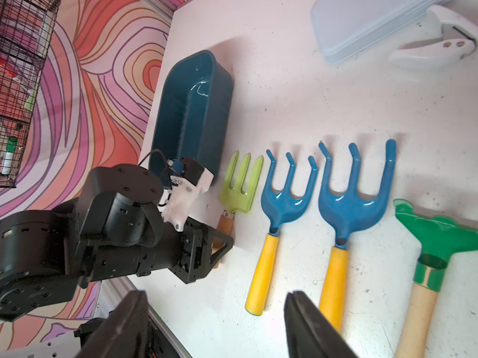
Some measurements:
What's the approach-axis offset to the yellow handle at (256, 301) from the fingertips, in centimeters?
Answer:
14.8 centimeters.
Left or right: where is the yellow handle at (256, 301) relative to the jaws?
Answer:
Right.
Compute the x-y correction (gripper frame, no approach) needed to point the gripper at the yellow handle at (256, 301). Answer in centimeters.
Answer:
Right 4.7 centimeters, down 20.1 centimeters.
